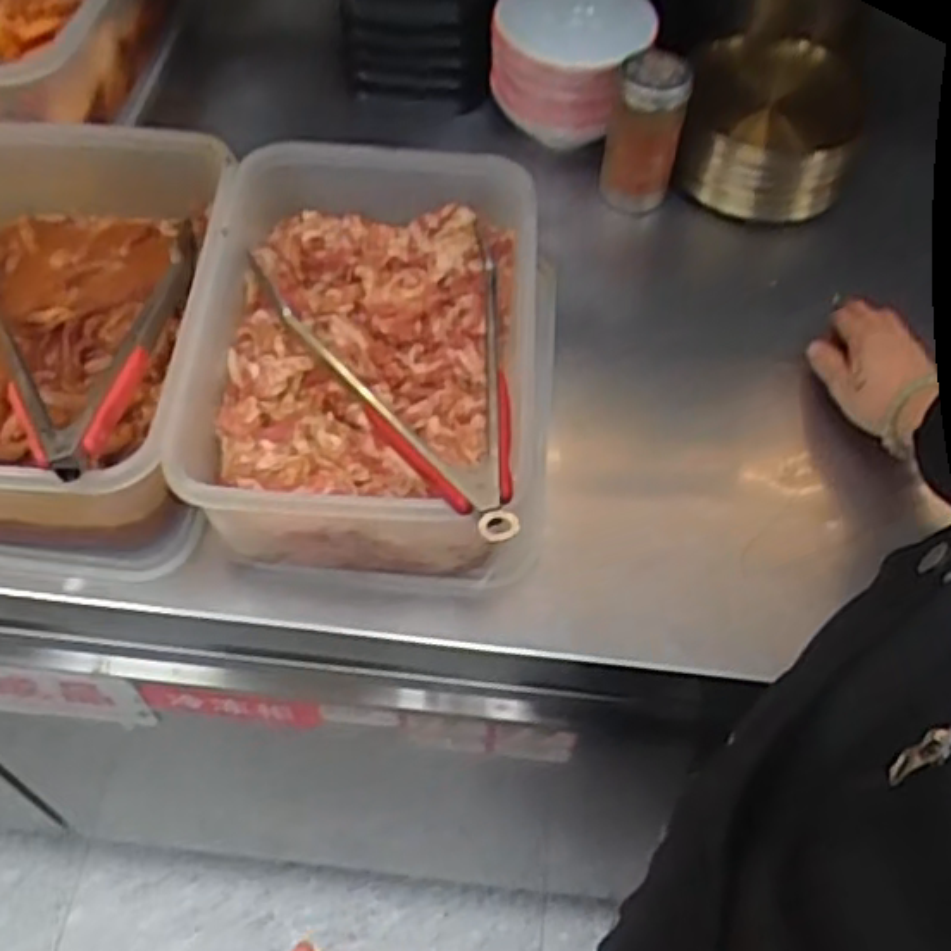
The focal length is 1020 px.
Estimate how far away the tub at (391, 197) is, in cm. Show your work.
Endpoints: (360, 146), (360, 573)
True size ≈ 28.2 cm
Size in pixels = 573 − 146 = 427 px
Distance from the camera = focal length × true size / size in pixels = 1020 × 28.2 / 427 = 67.4 cm
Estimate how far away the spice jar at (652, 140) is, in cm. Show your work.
Endpoints: (662, 50), (623, 212)
True size ≈ 13.2 cm
Size in pixels = √((662 − 623)² + (212 − 50)²) = 167 px
Distance from the camera = focal length × true size / size in pixels = 1020 × 13.2 / 167 = 80.6 cm
